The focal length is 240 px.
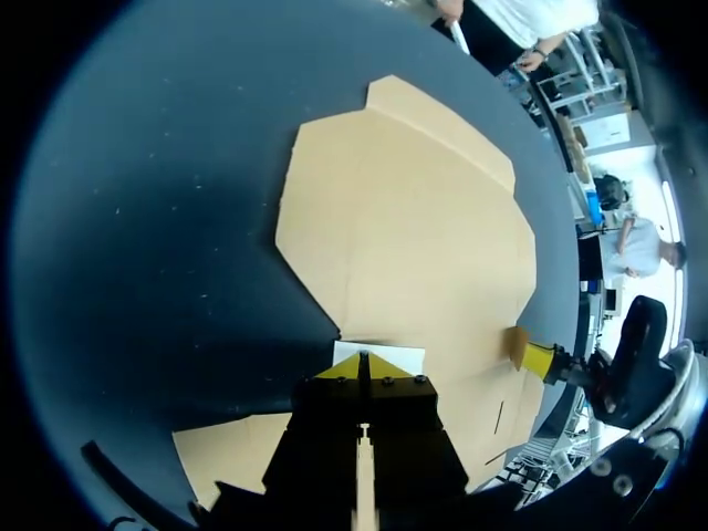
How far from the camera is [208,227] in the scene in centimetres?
8.5

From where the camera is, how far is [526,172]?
0.836ft

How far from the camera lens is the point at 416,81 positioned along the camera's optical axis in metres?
0.16

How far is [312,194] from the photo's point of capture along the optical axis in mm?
110

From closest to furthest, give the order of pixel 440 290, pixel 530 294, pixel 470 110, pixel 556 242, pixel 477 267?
pixel 440 290, pixel 477 267, pixel 470 110, pixel 530 294, pixel 556 242

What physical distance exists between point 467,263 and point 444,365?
77mm

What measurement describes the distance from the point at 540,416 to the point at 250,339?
51.5 centimetres

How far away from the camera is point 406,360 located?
0.13 meters

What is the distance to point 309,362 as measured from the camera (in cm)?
10.5

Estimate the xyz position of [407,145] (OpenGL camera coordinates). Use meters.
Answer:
(0.030, 0.088, -0.142)

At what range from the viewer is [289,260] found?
10.3 centimetres

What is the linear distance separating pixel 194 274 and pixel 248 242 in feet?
0.10

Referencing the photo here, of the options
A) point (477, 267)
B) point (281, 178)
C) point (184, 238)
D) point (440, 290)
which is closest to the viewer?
point (184, 238)

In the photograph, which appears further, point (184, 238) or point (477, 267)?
point (477, 267)

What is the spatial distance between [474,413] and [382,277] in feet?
0.54

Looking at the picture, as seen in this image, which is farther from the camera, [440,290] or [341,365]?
[440,290]

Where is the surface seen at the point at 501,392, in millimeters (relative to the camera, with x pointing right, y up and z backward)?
(147, -127, -194)

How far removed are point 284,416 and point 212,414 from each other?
0.04m

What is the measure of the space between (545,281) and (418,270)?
0.857 ft

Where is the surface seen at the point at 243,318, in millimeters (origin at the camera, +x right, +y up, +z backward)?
(-53, -20, -92)

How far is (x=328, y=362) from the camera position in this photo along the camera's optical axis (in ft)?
0.36

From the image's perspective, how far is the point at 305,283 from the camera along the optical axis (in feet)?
0.35

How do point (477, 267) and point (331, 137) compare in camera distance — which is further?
point (477, 267)
